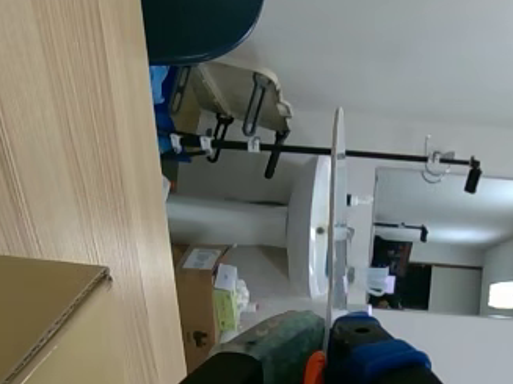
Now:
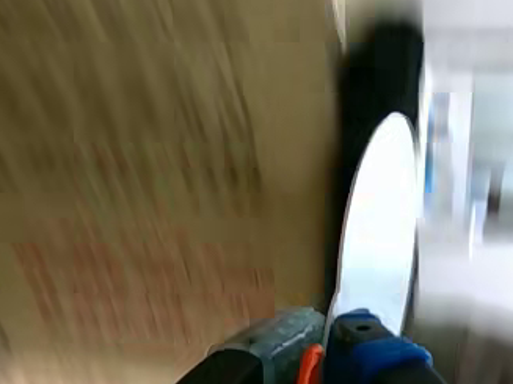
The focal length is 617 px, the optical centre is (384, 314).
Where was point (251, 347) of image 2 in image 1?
on the gripper
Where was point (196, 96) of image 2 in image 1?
out of view
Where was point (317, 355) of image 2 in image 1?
on the gripper
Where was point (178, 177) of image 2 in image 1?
out of view
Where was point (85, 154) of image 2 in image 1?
out of view
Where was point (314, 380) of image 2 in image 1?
on the gripper
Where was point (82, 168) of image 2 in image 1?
out of view
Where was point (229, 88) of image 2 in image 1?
out of view
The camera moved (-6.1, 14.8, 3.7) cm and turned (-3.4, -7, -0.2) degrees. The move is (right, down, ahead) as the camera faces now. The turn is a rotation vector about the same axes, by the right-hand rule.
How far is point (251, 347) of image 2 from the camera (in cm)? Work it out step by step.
In image 1: it moves with the camera, so can't triangulate
Estimated depth ~ 10.1 cm
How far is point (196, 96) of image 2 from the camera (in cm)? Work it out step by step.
In image 1: out of view, so can't triangulate
Estimated depth ~ 12.4 cm
